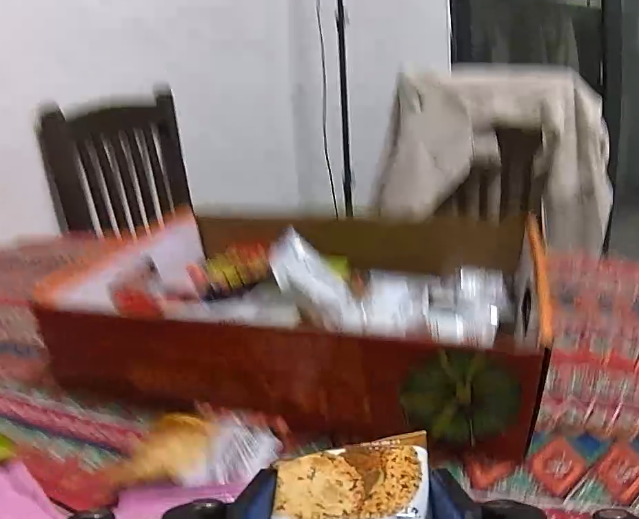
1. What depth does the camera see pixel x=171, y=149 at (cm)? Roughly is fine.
119 cm
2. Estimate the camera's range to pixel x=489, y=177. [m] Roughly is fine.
1.15 m
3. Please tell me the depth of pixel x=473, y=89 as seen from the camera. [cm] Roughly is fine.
111 cm
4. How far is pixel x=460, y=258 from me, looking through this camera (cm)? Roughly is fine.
43 cm
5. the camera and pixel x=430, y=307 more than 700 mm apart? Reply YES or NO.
NO
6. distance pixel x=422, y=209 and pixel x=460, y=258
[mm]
769 mm
